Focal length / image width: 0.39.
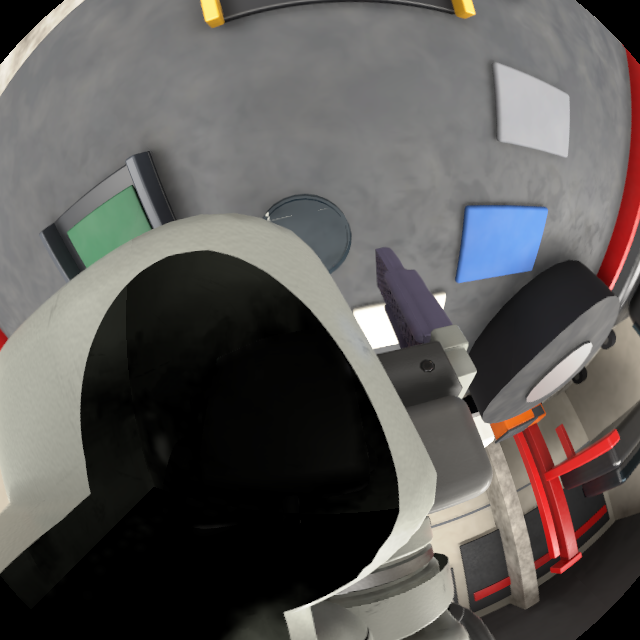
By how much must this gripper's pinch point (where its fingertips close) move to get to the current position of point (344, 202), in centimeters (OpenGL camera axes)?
(3.1, 7.1, -2.8)

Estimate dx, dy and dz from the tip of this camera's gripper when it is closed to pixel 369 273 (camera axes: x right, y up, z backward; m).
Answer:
(0.059, 0.020, -0.078)

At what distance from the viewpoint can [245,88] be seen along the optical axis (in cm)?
11.3

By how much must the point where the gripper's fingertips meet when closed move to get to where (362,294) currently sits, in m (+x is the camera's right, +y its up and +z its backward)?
(0.055, 0.002, -0.095)

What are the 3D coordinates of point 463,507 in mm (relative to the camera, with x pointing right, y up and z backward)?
(2753, -3597, -3195)

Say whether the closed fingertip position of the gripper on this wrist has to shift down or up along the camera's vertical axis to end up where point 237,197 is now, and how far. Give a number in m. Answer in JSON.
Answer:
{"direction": "up", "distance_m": 0.073}

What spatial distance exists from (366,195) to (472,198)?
10.6 centimetres

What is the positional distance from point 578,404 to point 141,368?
7.716m

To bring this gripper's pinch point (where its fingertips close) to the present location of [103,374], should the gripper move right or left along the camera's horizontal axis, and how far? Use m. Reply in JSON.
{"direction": "left", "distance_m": 0.032}

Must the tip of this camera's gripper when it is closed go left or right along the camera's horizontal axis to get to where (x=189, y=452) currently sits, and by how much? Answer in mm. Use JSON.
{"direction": "left", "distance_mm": 27}

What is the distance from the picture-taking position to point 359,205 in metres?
0.187

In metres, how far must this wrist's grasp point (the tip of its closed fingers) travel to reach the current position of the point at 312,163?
0.094

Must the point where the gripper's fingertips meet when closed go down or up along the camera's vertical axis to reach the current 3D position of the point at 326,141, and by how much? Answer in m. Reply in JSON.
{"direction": "up", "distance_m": 0.107}

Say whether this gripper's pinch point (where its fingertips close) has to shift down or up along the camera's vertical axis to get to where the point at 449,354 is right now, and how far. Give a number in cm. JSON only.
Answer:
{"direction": "down", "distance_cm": 3.7}

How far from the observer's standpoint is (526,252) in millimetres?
214

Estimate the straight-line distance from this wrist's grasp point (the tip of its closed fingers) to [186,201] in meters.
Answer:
0.124

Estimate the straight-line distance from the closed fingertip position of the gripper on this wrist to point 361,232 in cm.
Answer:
8.5

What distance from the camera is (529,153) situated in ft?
0.464

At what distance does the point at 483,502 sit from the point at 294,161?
5711 millimetres

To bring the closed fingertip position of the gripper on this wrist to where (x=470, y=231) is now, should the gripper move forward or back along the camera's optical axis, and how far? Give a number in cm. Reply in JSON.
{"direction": "forward", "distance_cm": 4.2}
